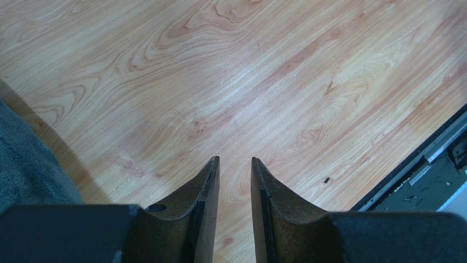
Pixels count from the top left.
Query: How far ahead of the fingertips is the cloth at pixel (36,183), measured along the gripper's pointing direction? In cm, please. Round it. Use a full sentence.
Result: The approach-axis offset between the TCP and the cloth at pixel (36,183) is 1 cm.
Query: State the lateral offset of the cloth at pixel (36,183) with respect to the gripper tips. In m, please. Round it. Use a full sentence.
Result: The left-right offset of the cloth at pixel (36,183) with respect to the end effector is 0.17 m left.
